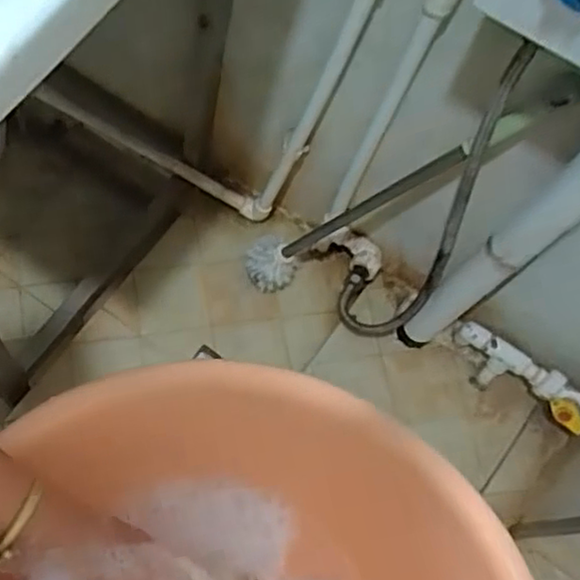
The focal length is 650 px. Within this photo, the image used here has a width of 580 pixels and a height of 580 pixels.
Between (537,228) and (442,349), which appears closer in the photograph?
(537,228)

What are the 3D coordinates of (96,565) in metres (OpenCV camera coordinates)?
(-0.103, 0.148, 0.321)

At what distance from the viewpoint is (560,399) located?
94.9 cm

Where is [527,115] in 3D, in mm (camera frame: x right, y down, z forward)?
(212, -157, 692)

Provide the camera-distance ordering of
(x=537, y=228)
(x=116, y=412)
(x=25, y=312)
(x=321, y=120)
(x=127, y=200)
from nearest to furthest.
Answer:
(x=116, y=412)
(x=537, y=228)
(x=321, y=120)
(x=25, y=312)
(x=127, y=200)

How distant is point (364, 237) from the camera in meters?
1.00

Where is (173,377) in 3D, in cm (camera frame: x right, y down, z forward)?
(-7.2, 5.3, 38.7)

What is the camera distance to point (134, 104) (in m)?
1.03

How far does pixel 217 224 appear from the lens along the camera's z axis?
102.4cm

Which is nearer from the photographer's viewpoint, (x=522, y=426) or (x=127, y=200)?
(x=522, y=426)

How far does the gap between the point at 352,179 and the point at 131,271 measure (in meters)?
0.34

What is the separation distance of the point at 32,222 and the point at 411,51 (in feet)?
2.71

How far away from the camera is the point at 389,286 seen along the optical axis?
1053mm

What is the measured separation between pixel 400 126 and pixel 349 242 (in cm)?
21.3

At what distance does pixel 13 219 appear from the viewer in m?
1.24

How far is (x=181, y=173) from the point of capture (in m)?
1.04

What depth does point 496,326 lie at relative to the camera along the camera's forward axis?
1.01 metres

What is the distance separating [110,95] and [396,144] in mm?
448

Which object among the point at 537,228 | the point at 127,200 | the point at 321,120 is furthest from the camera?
the point at 127,200

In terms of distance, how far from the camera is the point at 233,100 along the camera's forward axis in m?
0.93

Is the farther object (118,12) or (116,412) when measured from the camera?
(118,12)

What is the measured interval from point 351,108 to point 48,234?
681 millimetres

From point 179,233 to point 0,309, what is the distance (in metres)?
0.40
